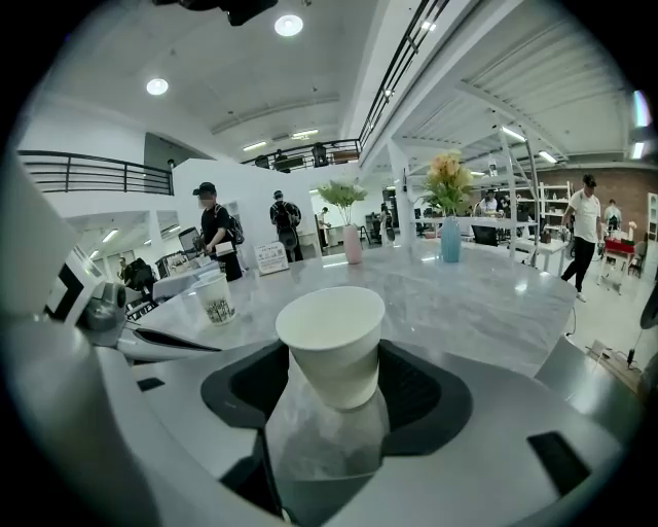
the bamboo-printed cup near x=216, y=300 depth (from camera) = 9.6 in
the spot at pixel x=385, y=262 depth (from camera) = 18.6 in
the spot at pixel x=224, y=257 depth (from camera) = 21.8 in
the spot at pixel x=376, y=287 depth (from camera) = 12.6 in
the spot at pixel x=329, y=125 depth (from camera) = 193.3 in
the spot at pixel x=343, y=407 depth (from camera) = 3.6 in
